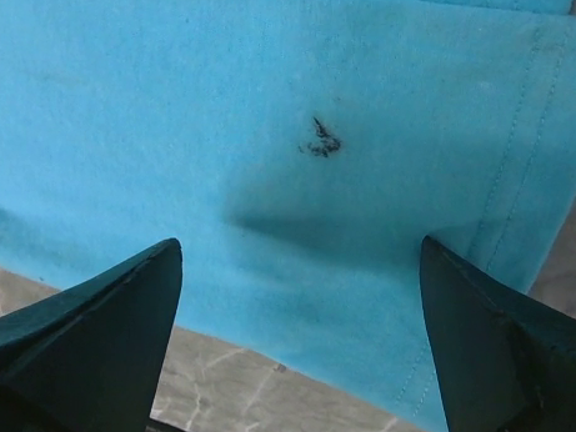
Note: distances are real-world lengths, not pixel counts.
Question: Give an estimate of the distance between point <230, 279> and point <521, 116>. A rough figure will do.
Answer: 11 cm.

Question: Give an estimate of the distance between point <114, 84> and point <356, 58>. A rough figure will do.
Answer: 8 cm.

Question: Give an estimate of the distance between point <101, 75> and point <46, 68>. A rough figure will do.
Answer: 2 cm.

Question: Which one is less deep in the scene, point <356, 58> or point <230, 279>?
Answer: Point <356, 58>.

